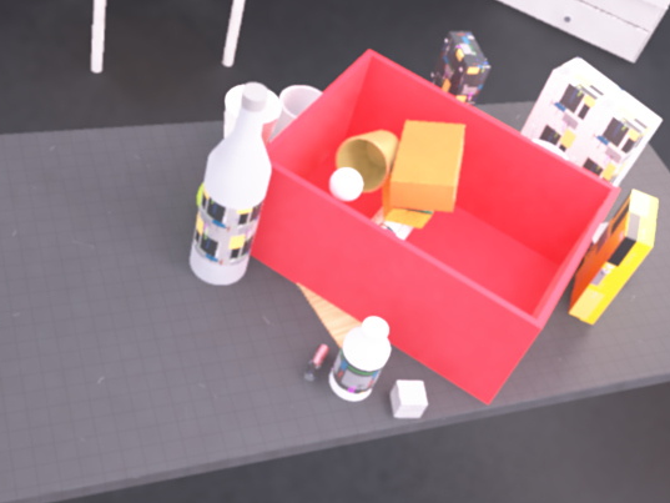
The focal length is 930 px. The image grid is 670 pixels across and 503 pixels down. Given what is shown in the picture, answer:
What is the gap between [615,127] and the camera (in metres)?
1.324

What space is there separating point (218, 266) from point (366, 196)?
0.295 m

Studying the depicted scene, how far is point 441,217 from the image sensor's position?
1393 millimetres

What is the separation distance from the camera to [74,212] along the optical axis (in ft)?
4.061

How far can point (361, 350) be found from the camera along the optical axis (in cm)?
108.7

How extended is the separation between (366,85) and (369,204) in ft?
0.572

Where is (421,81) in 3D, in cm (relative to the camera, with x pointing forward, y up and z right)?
(131.8, 24.0, 12.2)

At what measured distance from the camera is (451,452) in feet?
6.631

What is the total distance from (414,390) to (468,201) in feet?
1.214

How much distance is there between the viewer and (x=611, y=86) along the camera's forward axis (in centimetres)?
136.3

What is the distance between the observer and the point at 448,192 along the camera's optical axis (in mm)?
1172

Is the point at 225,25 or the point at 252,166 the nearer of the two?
the point at 252,166

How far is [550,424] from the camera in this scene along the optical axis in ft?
6.994

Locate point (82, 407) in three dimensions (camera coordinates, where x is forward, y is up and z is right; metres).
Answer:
(1.057, -0.180, -0.291)

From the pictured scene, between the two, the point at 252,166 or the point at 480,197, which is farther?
the point at 480,197

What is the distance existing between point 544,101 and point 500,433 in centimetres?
93.7

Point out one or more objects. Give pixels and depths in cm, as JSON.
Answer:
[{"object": "block", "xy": [408, 398], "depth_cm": 113.3}, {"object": "battery", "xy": [316, 362], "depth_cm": 115.7}, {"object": "box", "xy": [427, 166], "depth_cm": 119.9}]
